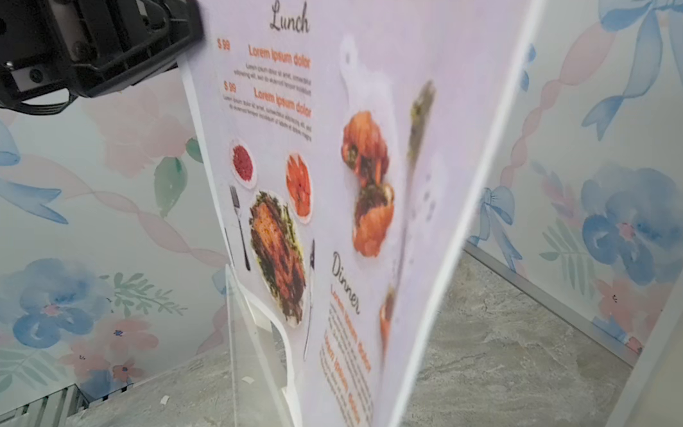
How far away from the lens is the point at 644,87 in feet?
1.397

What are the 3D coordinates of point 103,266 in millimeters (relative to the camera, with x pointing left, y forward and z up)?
(365, 698, -82)

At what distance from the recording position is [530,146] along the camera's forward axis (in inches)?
23.70

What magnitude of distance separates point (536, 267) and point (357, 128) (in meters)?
0.640

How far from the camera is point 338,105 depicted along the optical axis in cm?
11.9

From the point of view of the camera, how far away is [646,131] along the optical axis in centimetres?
43.5

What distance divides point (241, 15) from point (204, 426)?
0.554 metres

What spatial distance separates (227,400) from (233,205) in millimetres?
483

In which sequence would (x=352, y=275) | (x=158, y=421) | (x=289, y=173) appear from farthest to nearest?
(x=158, y=421), (x=289, y=173), (x=352, y=275)

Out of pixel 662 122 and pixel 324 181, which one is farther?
pixel 662 122

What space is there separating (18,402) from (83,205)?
33.5cm

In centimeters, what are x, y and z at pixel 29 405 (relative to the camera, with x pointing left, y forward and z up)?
(50.5, 71.9, -29.6)

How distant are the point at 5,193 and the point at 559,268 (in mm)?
781

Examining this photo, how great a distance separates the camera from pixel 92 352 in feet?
2.400

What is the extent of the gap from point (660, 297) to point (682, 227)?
0.294ft

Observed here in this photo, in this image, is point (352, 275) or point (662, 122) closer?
point (352, 275)

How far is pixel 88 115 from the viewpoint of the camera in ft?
2.086

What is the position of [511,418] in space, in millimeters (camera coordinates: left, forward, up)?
(-199, 464, -224)

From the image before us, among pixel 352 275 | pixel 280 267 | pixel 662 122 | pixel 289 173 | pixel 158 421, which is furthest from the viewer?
pixel 158 421

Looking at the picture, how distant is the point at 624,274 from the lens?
19.92 inches

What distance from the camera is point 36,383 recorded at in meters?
0.718

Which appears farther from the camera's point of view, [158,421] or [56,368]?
[56,368]

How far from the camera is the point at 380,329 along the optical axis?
0.095 meters
